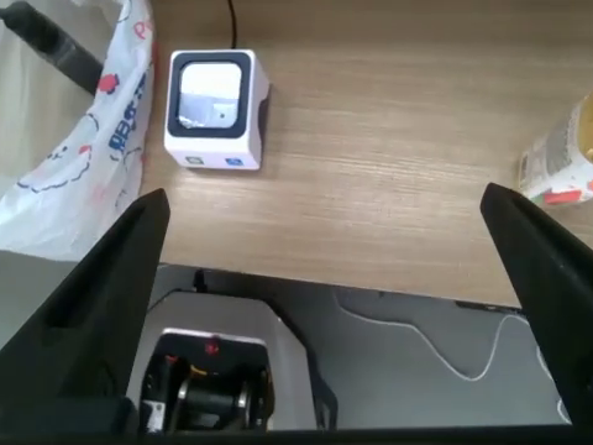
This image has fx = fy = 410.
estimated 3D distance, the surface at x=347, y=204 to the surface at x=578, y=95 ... 266mm.
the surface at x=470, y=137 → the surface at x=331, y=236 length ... 180mm.
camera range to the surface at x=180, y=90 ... 421mm.
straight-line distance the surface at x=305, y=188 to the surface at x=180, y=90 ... 166mm.
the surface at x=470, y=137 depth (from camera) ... 430mm.
